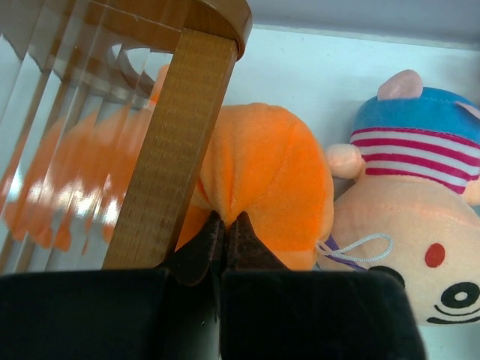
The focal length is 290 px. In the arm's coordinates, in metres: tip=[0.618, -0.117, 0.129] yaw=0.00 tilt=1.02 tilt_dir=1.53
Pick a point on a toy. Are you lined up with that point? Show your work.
Toy: at (410, 157)
Where the gripper would land, going straight down: (230, 216)
Error right in the picture ≈ 0.117 m
Error up in the picture ≈ 0.038 m
Picture right, in the arm's axes = (cos(yaw), sin(yaw)) = (cos(0.00), sin(0.00)) = (1.000, 0.000)
Picture up, in the arm's axes = (-sin(yaw), cos(yaw)) = (0.000, 1.000)
Move = error right × picture right + error up × picture up = 0.117 × (1.000, 0.000) + 0.038 × (0.000, 1.000) = (0.117, 0.038) m
New position = tip + move = (0.618, -0.117) + (0.117, 0.038) = (0.735, -0.079) m
Length of the move = √(0.117² + 0.038²) = 0.123 m
Lined up (within 0.02 m)? 0.123 ≥ 0.02, so no
